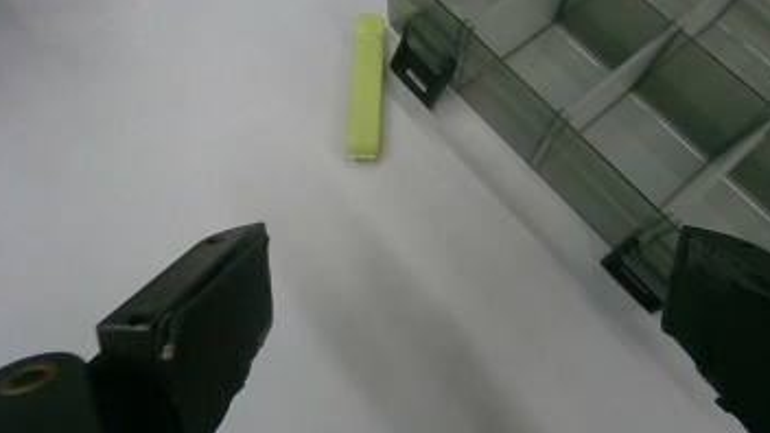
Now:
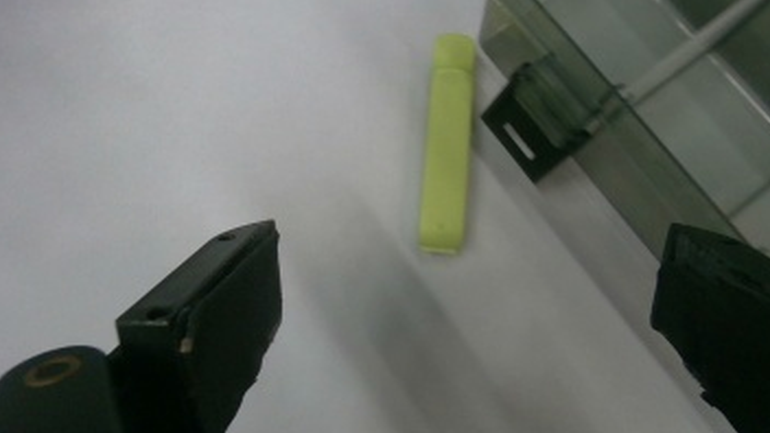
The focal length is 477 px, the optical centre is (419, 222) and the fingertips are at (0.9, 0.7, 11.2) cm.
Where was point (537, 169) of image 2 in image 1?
[429, 99]
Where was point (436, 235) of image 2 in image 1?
[358, 144]
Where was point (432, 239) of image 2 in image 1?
[355, 148]
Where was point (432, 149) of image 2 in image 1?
[354, 88]
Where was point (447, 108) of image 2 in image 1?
[365, 62]
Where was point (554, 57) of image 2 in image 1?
[428, 12]
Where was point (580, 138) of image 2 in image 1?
[449, 64]
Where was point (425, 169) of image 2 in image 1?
[349, 101]
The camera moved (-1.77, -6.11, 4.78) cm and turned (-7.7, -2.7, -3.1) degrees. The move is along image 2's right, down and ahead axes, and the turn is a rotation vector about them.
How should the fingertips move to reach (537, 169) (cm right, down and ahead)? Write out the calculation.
In image 1: (429, 99)
Lens distortion: small
With the camera's turn undone = (429, 99) rotated by (7.7, 2.7, 3.1) degrees = (461, 29)
Shift in y = 29 - 169 = -140 px
Pixels from centre = 29 - 222 = -193 px
Depth = (focal length × move down - pixels from centre × move ahead) / shift = (477 × (-6.11) - (-193) × 4.78) / (-140) = (-2914.47 - (-922.54)) / (-140) = -1991.93 / (-140) = 14.2 cm
Right of the camera = (x - centre x) × depth / focal length = (537 - 419) × 14.2 / 477 = 3.5 cm
Down from the camera = (y - centre y) × depth / focal length = (169 - 222) × 14.2 / 477 = -1.6 cm
From the fingertips = (right, down, depth) - fingertips = (3.5, -1.6, 14.2) - (0.9, 0.7, 11.2) = (2.6, -2.3, 3.0) cm
Would closing now pinch that exact spot? no
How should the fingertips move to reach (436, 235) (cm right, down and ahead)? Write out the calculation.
In image 1: (358, 144)
Lens distortion: small
With the camera's turn undone = (358, 144) rotated by (7.7, 2.7, 3.1) degrees = (385, 74)
Shift in y = 74 - 235 = -161 px
Pixels from centre = 74 - 222 = -148 px
Depth = (focal length × move down - pixels from centre × move ahead) / shift = (477 × (-6.11) - (-148) × 4.78) / (-161) = (-2914.47 - (-707.44)) / (-161) = -2207.03 / (-161) = 13.7 cm
Right of the camera = (x - centre x) × depth / focal length = (436 - 419) × 13.7 / 477 = 0.5 cm
Down from the camera = (y - centre y) × depth / focal length = (235 - 222) × 13.7 / 477 = 0.4 cm
From the fingertips = (right, down, depth) - fingertips = (0.5, 0.4, 13.7) - (0.9, 0.7, 11.2) = (-0.4, -0.3, 2.5) cm
Would closing now pinch that exact spot? no
